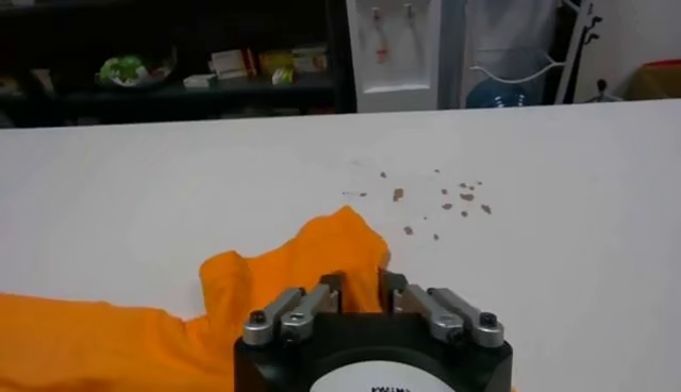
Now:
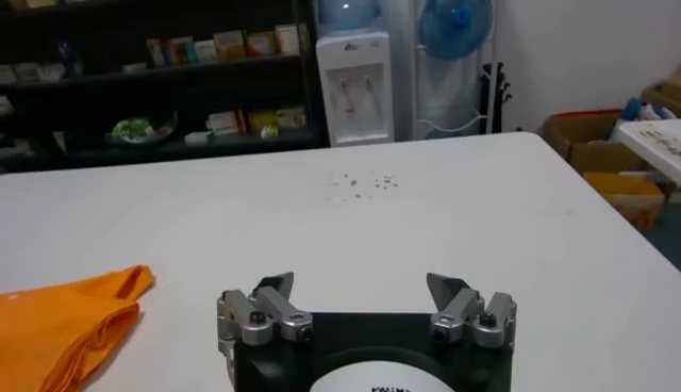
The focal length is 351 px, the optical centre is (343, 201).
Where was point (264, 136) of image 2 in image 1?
[276, 82]
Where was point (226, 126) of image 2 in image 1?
[232, 68]
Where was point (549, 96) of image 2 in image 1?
[648, 37]
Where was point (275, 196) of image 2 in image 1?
[246, 223]
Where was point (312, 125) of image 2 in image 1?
[334, 69]
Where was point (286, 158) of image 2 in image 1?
[280, 137]
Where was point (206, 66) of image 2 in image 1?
out of view
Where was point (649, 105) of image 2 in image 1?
out of view
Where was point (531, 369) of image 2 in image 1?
out of view
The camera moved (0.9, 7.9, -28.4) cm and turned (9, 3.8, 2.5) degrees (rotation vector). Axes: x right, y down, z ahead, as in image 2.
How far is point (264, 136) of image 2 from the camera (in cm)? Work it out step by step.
Match in image 1: (276, 82)
Lens distortion: small
Corrected for the turn = (276, 82) rotated by (-9, -3.8, -2.5) degrees = (251, 143)
Disparity in x = 251 - 264 = -13 px
Pixels from centre = 251 - 343 = -92 px
Depth = (focal length * move right - pixels from centre * move ahead) / disparity = (351 * 0.9 - (-92) * (-28.4)) / (-13) = (315.9 - 2612.8) / (-13) = -2296.9 / (-13) = 176.7 cm
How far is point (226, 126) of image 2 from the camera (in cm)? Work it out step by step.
Match in image 1: (232, 68)
Lens distortion: small
Corrected for the turn = (232, 68) rotated by (-9, -3.8, -2.5) degrees = (207, 131)
Disparity in x = 207 - 226 = -19 px
Pixels from centre = 207 - 343 = -136 px
Depth = (focal length * move right - pixels from centre * move ahead) / disparity = (351 * 0.9 - (-136) * (-28.4)) / (-19) = (315.9 - 3862.4) / (-19) = -3546.5 / (-19) = 186.7 cm
